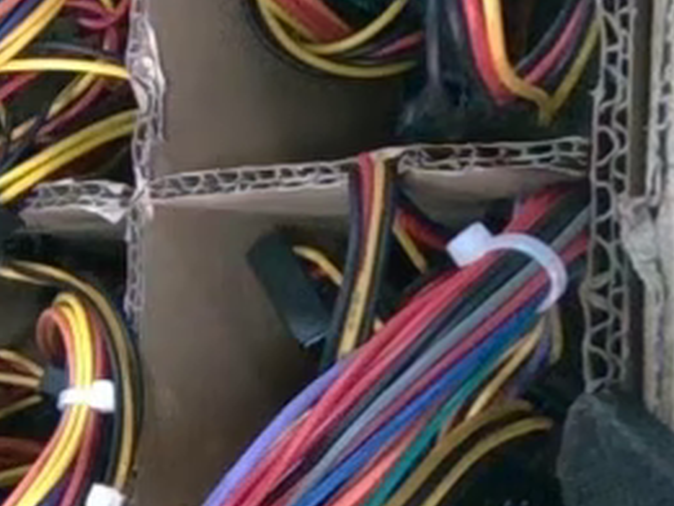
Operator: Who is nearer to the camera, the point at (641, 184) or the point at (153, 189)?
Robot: the point at (641, 184)
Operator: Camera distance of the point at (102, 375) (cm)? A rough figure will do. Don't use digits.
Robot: nineteen centimetres
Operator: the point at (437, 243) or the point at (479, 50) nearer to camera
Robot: the point at (479, 50)
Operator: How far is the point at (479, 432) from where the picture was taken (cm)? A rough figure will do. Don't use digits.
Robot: sixteen centimetres
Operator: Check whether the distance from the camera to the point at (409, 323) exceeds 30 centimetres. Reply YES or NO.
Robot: NO
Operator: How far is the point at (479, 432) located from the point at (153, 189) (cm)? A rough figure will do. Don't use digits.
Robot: seven centimetres
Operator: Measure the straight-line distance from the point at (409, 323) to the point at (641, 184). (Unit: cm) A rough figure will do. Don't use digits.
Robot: three centimetres
